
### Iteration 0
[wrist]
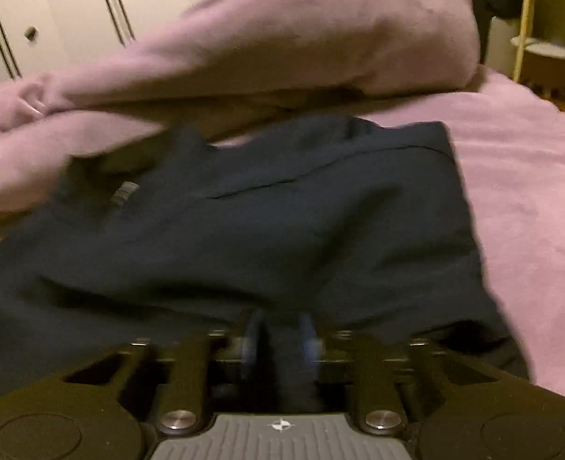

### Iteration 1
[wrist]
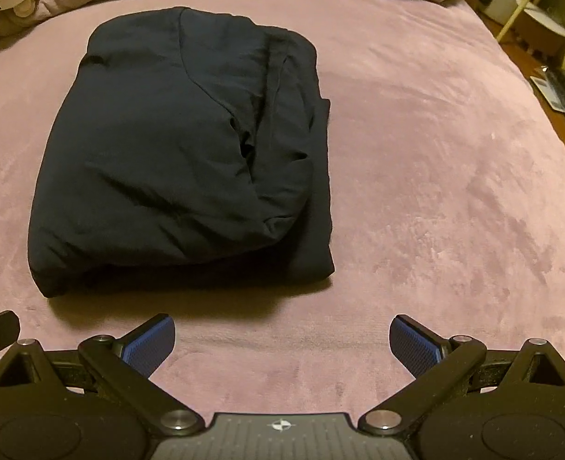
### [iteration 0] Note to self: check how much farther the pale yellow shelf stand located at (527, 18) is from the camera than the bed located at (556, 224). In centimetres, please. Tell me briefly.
90.6 centimetres farther.

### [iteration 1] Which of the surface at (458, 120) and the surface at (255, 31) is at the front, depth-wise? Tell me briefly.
The surface at (255, 31) is closer to the camera.

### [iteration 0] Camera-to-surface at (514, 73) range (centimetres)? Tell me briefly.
The surface at (514, 73) sits about 126.5 centimetres away.

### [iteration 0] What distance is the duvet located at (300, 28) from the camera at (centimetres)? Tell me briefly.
Roughly 30.4 centimetres from the viewpoint.

